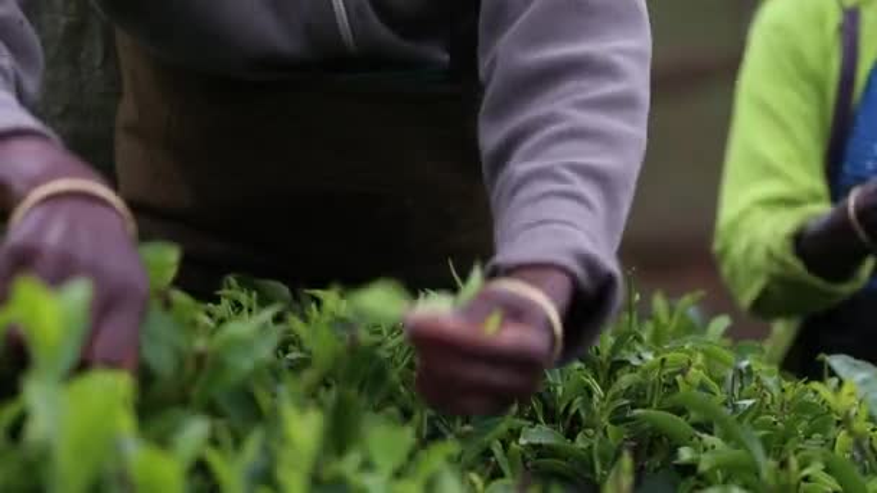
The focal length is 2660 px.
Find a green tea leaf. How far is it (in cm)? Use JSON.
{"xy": [724, 424], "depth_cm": 179.1}
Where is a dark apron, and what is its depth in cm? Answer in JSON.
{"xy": [303, 175], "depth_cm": 236.4}
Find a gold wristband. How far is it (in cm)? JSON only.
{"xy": [74, 189], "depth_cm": 153.3}
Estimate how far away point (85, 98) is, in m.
2.618
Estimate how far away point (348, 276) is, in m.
2.428
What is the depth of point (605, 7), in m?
1.926
